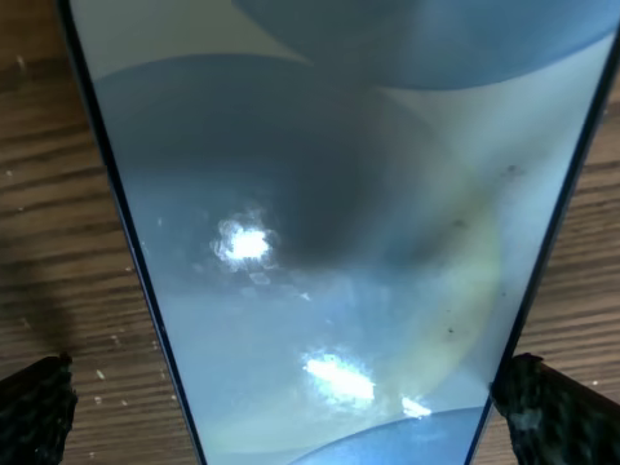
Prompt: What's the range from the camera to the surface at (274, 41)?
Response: Looks like 6.4 centimetres.

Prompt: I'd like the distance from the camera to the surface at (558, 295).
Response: Roughly 10.1 centimetres.

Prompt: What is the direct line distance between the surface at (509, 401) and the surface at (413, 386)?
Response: The distance is about 2.1 centimetres.

